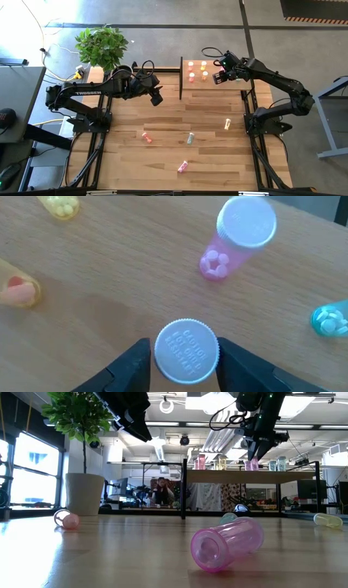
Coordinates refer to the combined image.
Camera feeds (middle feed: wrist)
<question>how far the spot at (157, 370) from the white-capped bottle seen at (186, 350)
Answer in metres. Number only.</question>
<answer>0.069</answer>
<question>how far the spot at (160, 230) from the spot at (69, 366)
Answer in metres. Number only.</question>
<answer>0.113</answer>
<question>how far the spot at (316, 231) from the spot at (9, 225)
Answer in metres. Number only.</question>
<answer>0.226</answer>
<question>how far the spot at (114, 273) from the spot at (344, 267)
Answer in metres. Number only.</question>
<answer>0.169</answer>
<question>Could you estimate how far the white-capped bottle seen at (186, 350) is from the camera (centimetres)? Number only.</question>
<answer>9.0</answer>
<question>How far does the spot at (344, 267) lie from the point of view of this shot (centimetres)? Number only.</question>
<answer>18.0</answer>
